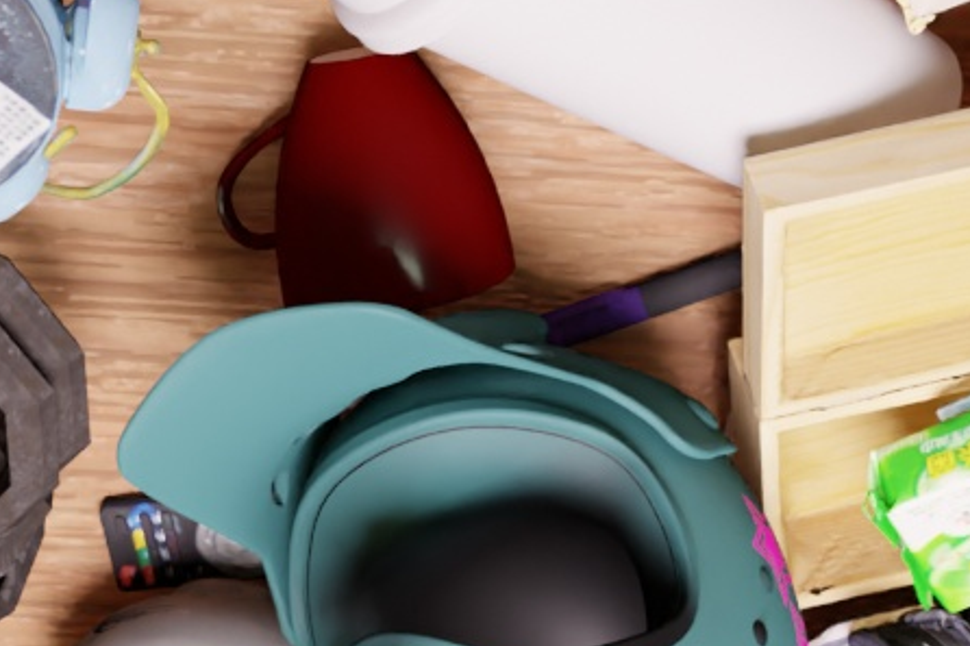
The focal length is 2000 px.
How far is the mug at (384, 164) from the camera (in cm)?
73.5
